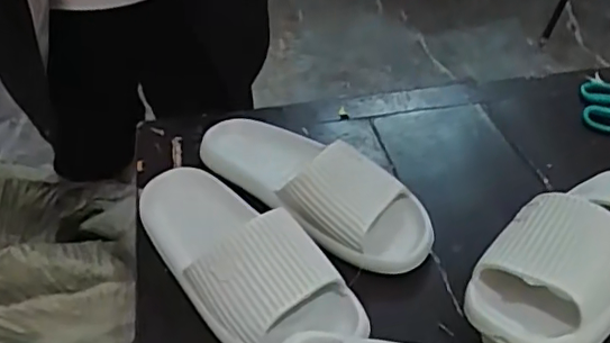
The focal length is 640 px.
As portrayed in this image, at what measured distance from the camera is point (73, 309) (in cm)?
94.3

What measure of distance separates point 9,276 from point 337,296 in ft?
2.11

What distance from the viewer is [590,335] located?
1.477ft

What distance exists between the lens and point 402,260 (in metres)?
0.58

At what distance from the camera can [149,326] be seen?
55.1 centimetres

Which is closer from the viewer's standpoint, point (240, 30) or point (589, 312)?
point (589, 312)

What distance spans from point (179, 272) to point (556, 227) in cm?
31.8

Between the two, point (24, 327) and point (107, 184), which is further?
point (107, 184)

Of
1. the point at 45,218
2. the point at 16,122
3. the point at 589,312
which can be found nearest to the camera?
the point at 589,312

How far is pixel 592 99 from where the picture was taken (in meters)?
0.79

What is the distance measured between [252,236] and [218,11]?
0.51 metres

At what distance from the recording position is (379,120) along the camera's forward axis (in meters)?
0.77

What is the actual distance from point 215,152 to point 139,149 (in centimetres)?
13.4

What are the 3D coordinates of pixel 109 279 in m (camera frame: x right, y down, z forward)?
(-0.284, 0.157, 0.944)

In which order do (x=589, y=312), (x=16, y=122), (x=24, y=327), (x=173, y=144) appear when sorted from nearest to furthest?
(x=589, y=312), (x=173, y=144), (x=24, y=327), (x=16, y=122)

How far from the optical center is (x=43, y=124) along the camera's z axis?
994 mm

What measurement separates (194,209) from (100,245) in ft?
1.60

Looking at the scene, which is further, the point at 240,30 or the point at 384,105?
the point at 240,30

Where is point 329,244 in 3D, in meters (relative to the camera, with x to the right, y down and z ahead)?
(0.022, 0.066, 0.574)

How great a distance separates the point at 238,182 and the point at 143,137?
183 millimetres

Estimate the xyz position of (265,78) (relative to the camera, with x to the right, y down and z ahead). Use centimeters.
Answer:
(-18.3, -43.5, 296.1)

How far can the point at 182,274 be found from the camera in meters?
0.56

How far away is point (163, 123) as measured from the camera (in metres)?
0.75
